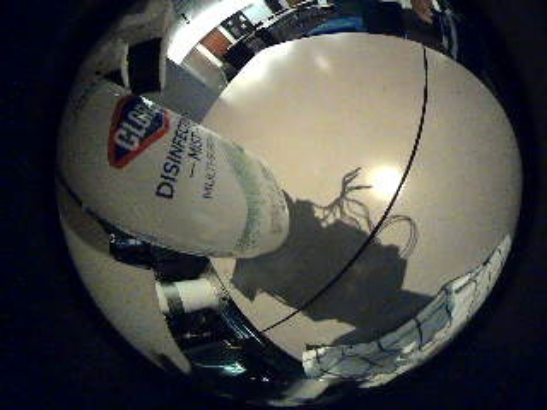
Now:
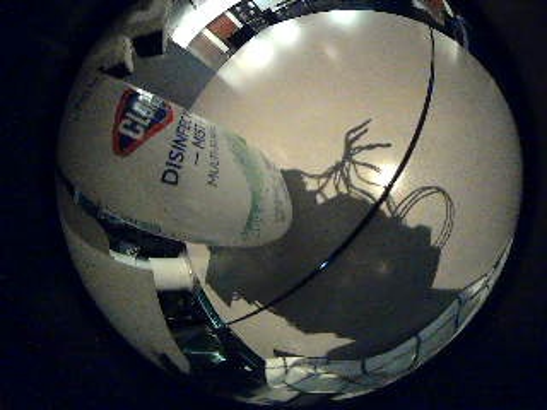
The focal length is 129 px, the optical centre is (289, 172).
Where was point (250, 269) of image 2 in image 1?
[275, 278]
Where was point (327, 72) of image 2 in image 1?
[325, 114]
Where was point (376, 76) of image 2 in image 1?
[368, 119]
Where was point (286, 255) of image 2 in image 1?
[303, 265]
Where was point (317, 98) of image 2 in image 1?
[318, 142]
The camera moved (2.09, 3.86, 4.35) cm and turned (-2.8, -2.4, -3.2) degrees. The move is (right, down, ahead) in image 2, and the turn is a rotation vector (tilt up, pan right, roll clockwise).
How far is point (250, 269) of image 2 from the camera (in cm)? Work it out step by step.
Same point in image 1: (275, 278)
Lens distortion: too large to triangulate
Depth by eye ≈ 11.8 cm
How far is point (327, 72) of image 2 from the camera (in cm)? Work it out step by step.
Same point in image 1: (325, 114)
Lens distortion: too large to triangulate
Depth by eye ≈ 15.0 cm
